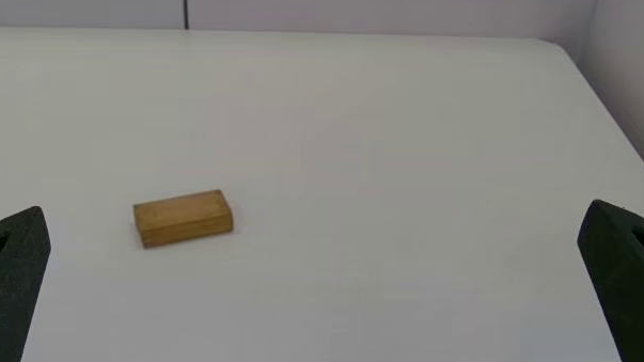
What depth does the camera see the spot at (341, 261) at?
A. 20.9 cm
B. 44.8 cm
B.
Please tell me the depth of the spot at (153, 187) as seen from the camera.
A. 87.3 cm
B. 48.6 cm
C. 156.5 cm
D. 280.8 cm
B.
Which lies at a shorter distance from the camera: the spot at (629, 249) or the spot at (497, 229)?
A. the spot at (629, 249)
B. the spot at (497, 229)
A.
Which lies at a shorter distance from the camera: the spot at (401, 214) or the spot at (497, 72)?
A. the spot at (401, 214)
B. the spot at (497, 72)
A.
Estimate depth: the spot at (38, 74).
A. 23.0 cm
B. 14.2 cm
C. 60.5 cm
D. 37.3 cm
C.
